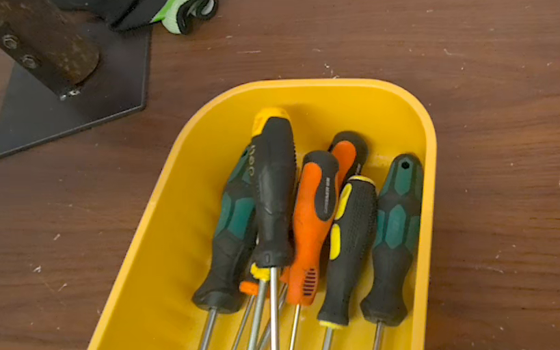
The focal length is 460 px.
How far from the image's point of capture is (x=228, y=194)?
327 mm

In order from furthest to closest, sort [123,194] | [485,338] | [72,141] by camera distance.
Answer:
[72,141], [123,194], [485,338]

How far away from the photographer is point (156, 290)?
296 mm

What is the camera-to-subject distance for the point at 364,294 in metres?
0.29

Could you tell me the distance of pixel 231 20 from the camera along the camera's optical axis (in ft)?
1.60

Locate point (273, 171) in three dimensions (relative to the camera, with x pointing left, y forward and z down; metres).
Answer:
(0.000, 0.281, -0.002)

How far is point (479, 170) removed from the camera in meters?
0.30

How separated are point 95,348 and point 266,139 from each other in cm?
13.4

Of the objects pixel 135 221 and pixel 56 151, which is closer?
pixel 135 221

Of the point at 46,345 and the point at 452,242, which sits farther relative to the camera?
the point at 46,345

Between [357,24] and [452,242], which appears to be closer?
[452,242]

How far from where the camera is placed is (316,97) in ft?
0.98

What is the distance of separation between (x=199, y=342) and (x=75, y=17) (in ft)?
1.31

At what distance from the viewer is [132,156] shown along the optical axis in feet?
1.42

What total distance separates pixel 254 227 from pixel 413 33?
0.699 feet

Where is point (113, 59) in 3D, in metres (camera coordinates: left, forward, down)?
(0.161, 0.507, -0.112)

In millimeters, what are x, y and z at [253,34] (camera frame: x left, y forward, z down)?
(22, 463, -131)

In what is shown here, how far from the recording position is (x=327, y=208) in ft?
0.93

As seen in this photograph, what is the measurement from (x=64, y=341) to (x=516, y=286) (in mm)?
303

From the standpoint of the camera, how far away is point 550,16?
13.53 inches

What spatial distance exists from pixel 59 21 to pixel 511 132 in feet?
1.31

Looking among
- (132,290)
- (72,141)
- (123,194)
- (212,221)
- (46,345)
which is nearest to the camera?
(132,290)

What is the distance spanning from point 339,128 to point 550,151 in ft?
0.48
